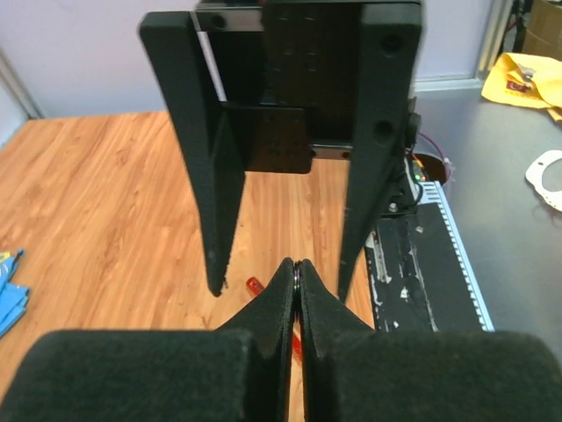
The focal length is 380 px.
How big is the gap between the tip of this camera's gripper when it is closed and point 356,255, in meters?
0.030

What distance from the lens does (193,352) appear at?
0.111ft

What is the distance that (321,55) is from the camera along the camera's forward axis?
154mm

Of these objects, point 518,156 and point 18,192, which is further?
point 18,192

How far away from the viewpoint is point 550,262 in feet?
1.524

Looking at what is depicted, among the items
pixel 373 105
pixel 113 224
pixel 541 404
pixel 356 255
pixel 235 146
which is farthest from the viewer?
pixel 113 224

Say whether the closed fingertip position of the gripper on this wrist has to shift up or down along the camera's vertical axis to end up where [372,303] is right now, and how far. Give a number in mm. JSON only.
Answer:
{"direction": "down", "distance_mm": 94}

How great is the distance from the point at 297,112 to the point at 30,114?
0.949 meters

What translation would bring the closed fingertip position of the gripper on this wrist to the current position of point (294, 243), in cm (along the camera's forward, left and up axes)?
(39.0, -1.4, -2.5)

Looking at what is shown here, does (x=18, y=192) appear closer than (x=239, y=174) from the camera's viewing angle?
No

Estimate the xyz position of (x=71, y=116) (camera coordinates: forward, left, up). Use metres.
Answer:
(0.924, 0.499, 0.225)

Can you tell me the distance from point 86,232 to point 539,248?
0.657 m

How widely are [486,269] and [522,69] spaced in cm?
49.4

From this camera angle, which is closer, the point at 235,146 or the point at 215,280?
the point at 215,280

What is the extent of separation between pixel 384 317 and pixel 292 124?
0.329 metres

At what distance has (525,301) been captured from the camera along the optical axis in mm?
432

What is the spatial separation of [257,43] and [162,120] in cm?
69.6

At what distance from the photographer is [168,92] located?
15.7 centimetres

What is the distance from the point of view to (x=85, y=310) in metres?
0.500

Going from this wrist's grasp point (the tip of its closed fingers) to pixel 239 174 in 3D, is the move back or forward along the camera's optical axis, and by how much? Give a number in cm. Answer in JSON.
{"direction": "forward", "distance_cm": 5.2}

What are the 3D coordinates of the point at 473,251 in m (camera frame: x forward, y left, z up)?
(0.490, -0.256, -0.054)

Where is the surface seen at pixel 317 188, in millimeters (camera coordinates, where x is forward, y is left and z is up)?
(613, -60, 36)

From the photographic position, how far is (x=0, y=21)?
2.558 feet

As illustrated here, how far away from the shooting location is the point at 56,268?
55.7 centimetres

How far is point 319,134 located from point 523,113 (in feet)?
2.220

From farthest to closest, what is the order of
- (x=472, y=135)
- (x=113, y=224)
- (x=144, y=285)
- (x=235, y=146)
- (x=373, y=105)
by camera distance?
1. (x=472, y=135)
2. (x=113, y=224)
3. (x=144, y=285)
4. (x=235, y=146)
5. (x=373, y=105)

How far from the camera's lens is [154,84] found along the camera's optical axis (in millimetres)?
859
